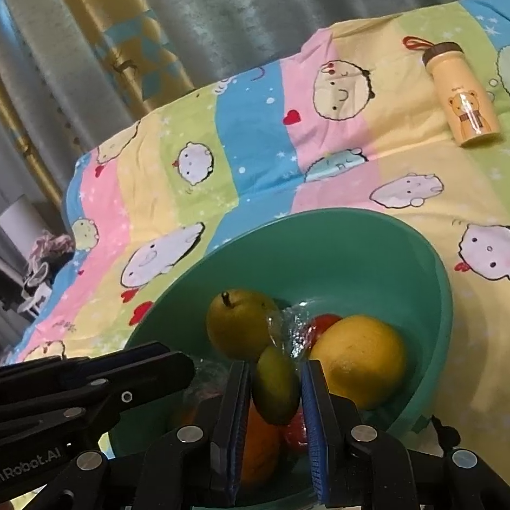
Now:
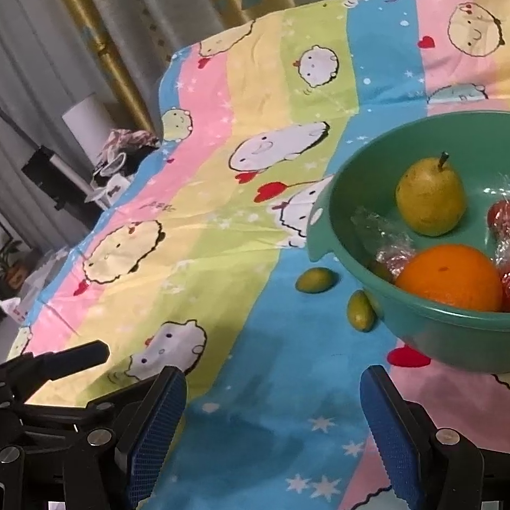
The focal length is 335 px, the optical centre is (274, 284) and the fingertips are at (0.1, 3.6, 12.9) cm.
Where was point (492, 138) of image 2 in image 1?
[310, 244]
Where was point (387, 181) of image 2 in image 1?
[200, 315]
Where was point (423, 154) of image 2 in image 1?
[237, 277]
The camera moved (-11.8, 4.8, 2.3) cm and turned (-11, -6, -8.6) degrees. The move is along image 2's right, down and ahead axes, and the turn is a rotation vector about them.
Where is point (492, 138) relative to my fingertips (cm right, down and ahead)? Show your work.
Same point in image 1: (310, 244)
Lens distortion: too large to triangulate
Estimated depth ~ 20.9 cm
Right of the camera ~ 17.6 cm
Down from the camera ~ -11.7 cm
From the fingertips = (right, down, depth) - fingertips = (17.6, -11.7, 20.9) - (0.1, 3.6, 12.9) = (17.5, -15.3, 8.0) cm
Between the fingers? no
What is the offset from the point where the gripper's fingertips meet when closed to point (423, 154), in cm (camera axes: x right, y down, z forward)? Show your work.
Same point in image 1: (237, 277)
Lens distortion: too large to triangulate
Estimated depth ~ 23.7 cm
Right of the camera ~ 12.0 cm
Down from the camera ~ -10.5 cm
From the fingertips = (right, down, depth) - fingertips = (12.0, -10.5, 23.7) - (0.1, 3.6, 12.9) = (11.9, -14.1, 10.8) cm
Between the fingers? no
